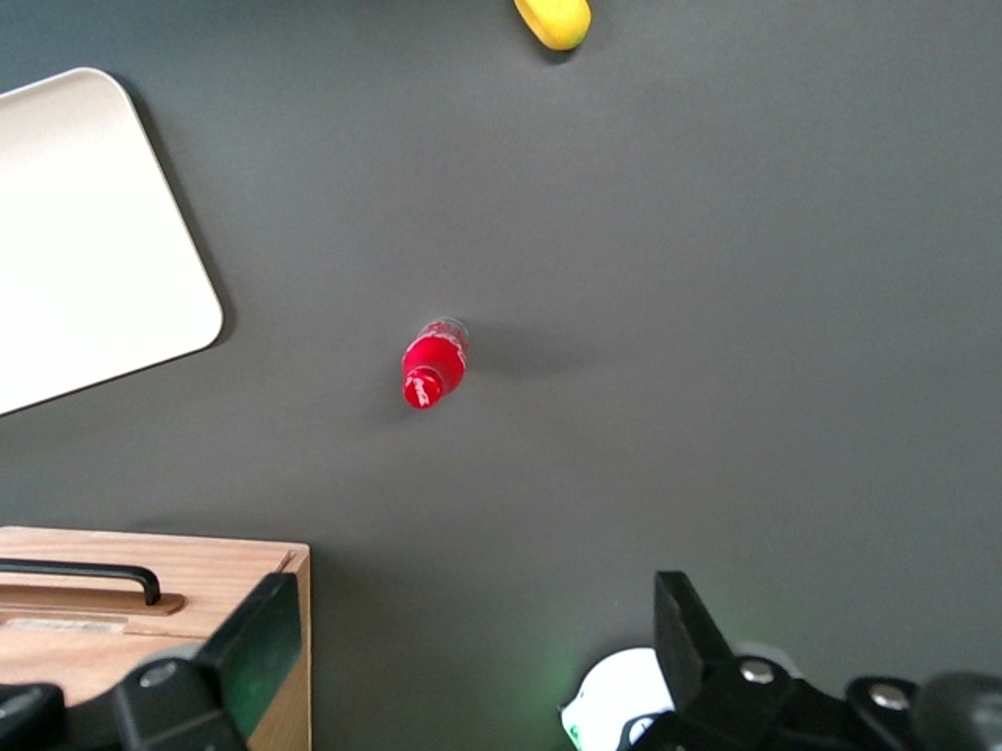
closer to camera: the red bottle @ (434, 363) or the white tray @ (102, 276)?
red bottle
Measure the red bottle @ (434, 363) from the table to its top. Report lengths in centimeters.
18.3
